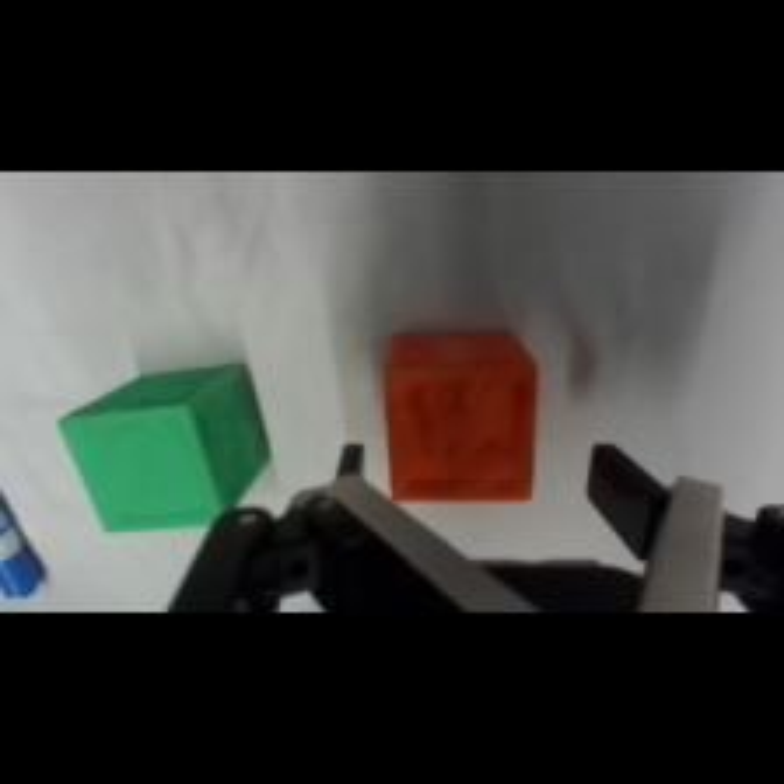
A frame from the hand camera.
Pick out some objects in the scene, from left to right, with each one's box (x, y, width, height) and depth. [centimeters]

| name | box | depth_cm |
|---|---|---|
| blue marker | [0, 494, 42, 104] | 24.4 |
| green cube | [60, 368, 210, 164] | 16.3 |
| red cube | [385, 332, 154, 168] | 14.2 |

